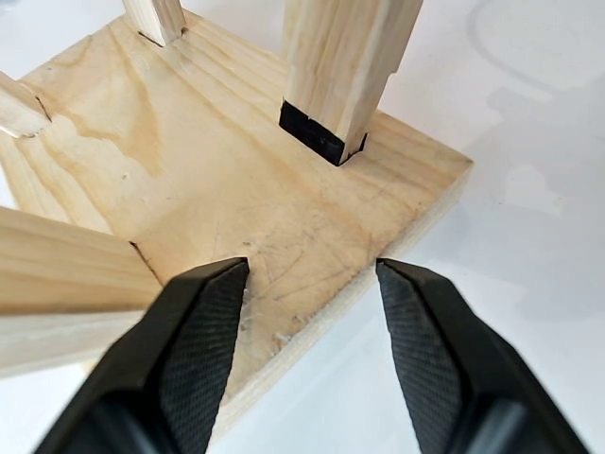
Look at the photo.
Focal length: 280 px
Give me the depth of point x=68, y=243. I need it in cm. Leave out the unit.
9.6
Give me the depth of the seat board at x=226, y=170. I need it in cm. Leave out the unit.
12.9
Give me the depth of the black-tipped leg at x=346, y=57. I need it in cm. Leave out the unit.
9.1
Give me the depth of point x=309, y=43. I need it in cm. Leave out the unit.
9.6
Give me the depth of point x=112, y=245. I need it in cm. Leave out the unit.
11.3
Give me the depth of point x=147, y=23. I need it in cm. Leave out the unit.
17.6
